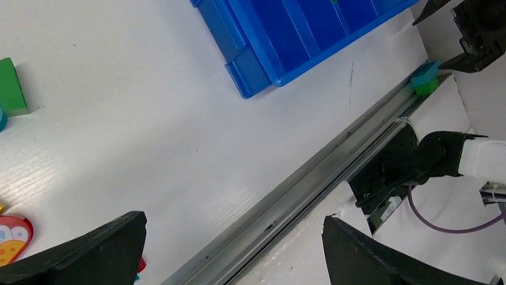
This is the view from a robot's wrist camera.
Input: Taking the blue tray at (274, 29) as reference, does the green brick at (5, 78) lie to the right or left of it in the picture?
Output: left
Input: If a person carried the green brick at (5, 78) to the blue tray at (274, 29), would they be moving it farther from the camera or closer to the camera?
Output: farther
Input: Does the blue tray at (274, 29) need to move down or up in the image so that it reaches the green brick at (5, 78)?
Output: down
